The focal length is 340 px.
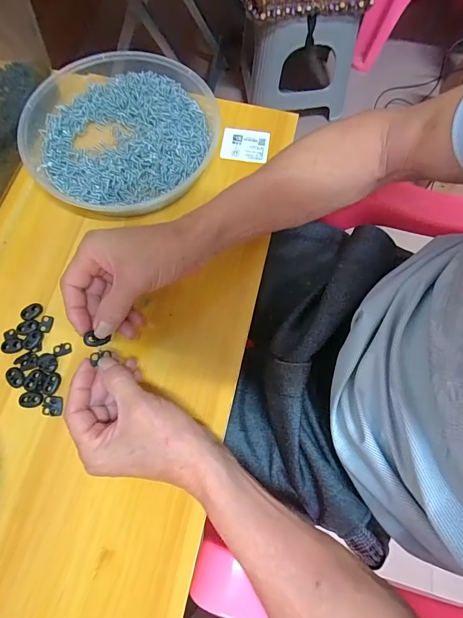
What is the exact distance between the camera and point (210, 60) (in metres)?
1.184

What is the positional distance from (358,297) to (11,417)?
14.63 inches

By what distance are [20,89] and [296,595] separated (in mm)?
584

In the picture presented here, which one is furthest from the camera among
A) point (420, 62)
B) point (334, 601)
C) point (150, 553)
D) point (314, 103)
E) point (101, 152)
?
point (420, 62)

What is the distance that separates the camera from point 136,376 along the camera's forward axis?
0.310m

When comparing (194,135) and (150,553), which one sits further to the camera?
(194,135)

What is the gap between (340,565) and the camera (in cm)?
26.4

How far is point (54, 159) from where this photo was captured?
16.13 inches

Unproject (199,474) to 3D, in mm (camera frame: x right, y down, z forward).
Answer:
(-24, 126, 258)

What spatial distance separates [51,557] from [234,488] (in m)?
0.178

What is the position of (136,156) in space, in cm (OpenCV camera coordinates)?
(-11.4, -18.3, 40.8)

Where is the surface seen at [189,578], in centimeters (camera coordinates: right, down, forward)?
(-3.7, 23.5, 29.6)

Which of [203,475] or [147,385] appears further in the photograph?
[147,385]

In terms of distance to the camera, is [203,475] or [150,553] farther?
[150,553]

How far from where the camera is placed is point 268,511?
0.880 feet

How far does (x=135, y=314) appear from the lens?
1.067 feet

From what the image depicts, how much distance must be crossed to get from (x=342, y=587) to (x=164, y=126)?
19.33 inches

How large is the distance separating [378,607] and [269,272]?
32.6cm

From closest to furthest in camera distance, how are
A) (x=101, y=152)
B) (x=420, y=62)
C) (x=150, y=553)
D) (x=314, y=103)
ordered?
(x=150, y=553) < (x=101, y=152) < (x=314, y=103) < (x=420, y=62)

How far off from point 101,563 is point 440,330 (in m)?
0.344

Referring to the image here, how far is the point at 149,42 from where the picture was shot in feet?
2.891

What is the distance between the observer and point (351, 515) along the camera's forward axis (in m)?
0.322

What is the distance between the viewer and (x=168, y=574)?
29.3 cm
